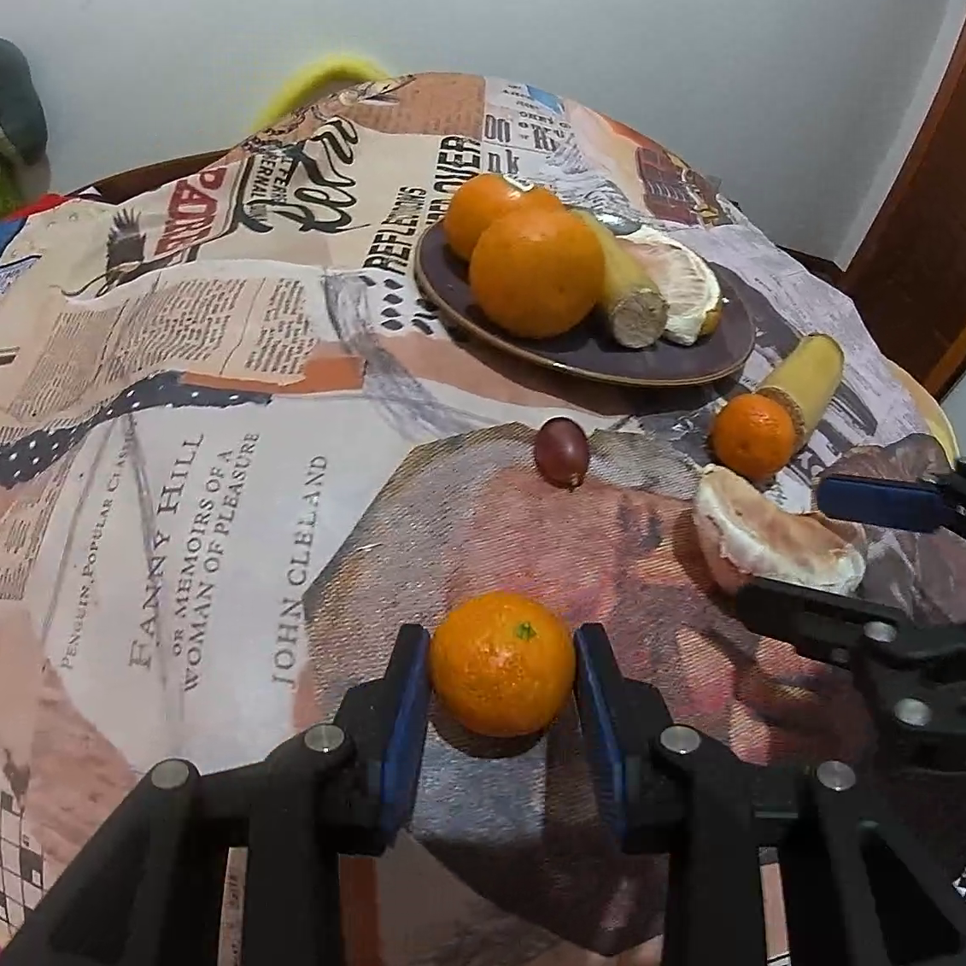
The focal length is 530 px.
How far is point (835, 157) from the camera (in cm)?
142.4
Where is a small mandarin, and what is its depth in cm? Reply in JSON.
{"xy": [502, 662], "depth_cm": 10.3}
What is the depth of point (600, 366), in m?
0.233
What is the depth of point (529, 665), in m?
0.104
